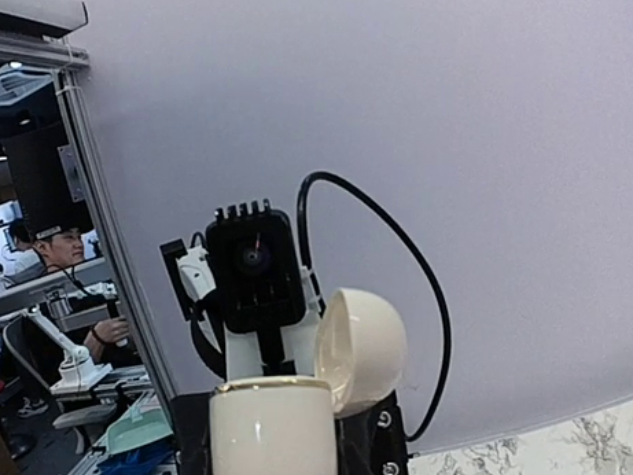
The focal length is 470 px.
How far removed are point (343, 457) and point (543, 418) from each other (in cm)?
73.7

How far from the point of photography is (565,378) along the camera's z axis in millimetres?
660

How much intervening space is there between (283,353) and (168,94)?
513 millimetres

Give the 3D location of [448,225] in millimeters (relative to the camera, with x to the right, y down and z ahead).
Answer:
(183, -16, 642)

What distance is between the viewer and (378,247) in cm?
66.4

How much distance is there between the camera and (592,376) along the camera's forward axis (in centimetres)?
65.3

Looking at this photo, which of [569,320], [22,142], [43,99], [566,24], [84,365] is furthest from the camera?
[43,99]

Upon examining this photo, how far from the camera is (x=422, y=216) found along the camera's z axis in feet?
2.116

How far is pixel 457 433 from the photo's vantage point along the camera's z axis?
2.300ft

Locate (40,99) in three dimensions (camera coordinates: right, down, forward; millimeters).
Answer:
(-2680, -1356, 3941)

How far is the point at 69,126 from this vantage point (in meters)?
0.671

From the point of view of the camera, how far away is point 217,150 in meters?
0.664

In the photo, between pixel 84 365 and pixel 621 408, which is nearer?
pixel 621 408

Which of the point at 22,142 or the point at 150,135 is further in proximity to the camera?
the point at 22,142

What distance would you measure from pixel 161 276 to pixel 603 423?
0.713 metres

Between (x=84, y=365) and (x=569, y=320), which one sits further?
(x=84, y=365)

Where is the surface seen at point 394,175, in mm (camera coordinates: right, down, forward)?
(107, -85, 639)

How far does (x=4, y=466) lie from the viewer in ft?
6.924

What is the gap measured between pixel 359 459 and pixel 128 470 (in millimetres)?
821

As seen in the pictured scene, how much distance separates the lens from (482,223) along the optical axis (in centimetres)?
63.5

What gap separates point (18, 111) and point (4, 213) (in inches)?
47.76

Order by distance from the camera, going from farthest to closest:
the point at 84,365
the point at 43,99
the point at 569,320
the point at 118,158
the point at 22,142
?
the point at 43,99
the point at 84,365
the point at 22,142
the point at 118,158
the point at 569,320

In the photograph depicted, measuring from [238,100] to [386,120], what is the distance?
20.9 centimetres
